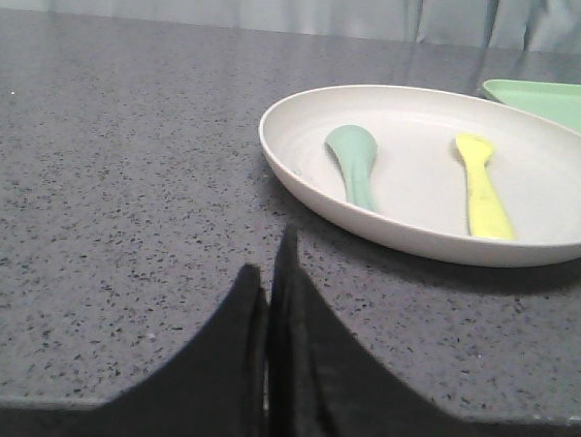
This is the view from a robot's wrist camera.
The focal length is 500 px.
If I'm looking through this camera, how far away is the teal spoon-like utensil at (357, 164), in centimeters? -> 32.0 centimeters
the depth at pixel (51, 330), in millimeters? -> 194 millimeters
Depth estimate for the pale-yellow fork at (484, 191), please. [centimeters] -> 30.8 centimeters
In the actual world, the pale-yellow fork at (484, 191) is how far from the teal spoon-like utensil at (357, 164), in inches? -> 3.0 inches
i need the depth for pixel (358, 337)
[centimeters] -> 20.6 centimeters
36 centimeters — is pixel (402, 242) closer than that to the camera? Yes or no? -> Yes
